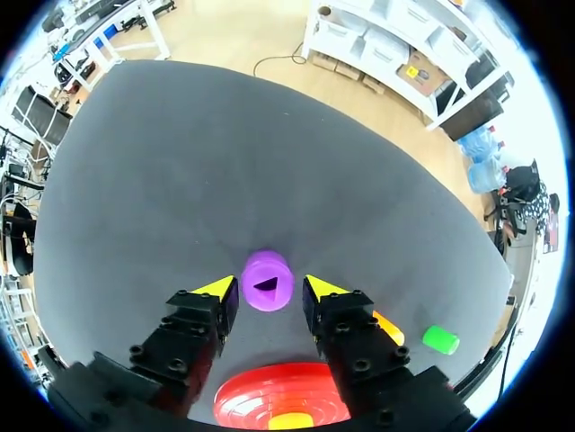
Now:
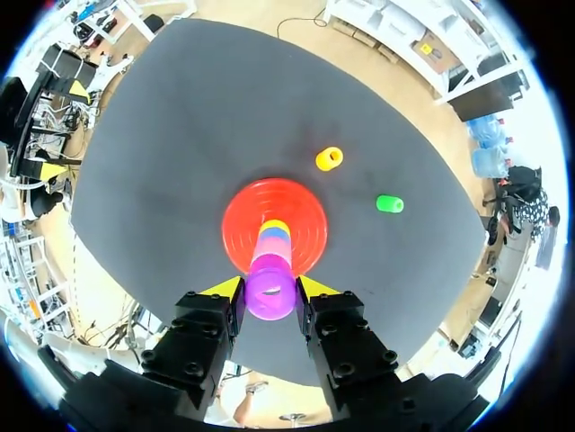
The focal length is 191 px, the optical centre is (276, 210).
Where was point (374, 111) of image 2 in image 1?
[428, 205]
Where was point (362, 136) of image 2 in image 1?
[416, 260]
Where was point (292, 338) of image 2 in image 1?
out of view
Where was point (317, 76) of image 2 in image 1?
[341, 154]
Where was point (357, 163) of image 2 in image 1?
[407, 306]
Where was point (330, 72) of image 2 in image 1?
[360, 140]
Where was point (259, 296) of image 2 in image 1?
moved
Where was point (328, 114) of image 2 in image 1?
[368, 238]
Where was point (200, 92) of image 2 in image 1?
[127, 204]
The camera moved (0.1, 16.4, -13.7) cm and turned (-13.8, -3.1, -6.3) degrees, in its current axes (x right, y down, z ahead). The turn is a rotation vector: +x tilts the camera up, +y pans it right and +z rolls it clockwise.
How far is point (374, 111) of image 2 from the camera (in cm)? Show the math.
Same point in image 1: (428, 205)
Lens distortion: too large to triangulate
Depth by eye ≈ 29.1 cm
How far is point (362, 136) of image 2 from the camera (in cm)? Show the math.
Same point in image 1: (416, 260)
Lens distortion: too large to triangulate
Depth by eye ≈ 29.7 cm
